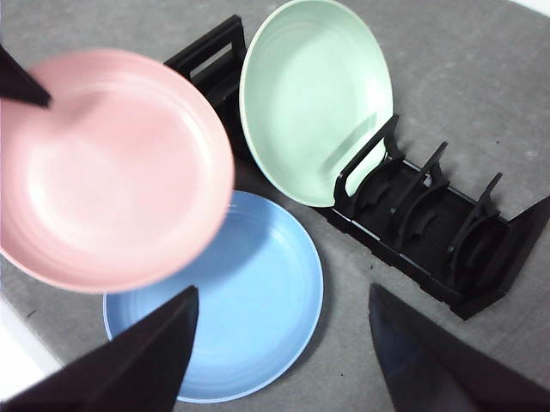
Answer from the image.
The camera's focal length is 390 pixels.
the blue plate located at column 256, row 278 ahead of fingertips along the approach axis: 224 millimetres.
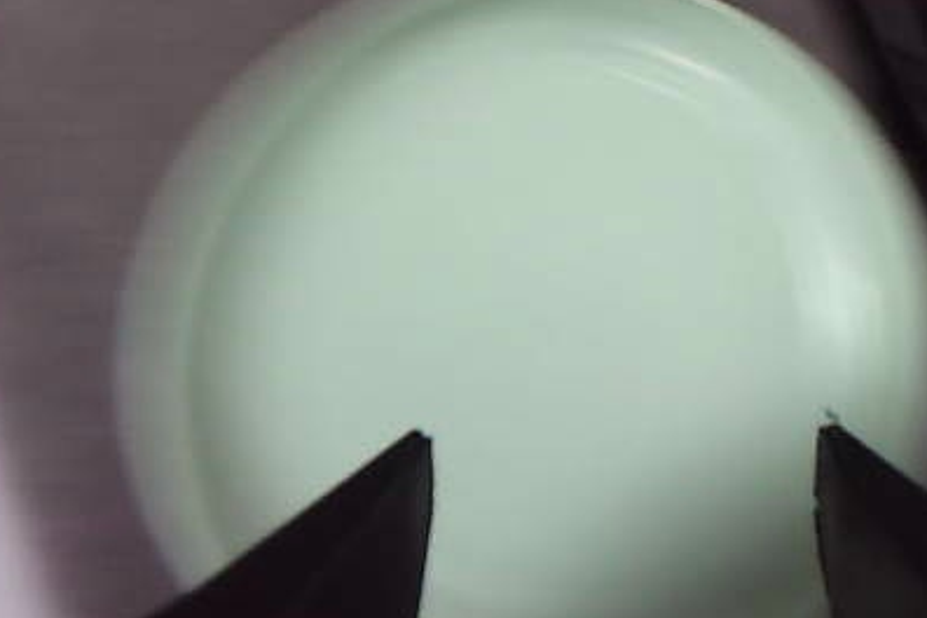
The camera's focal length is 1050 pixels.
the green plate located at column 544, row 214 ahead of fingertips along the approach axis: 179 millimetres.
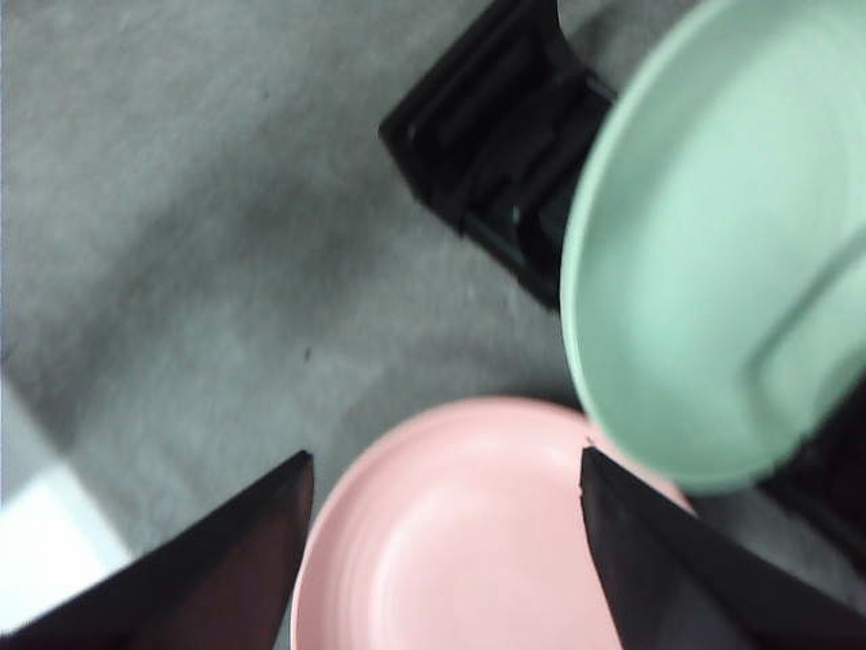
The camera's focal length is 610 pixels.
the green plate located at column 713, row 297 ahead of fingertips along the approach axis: 145 millimetres.
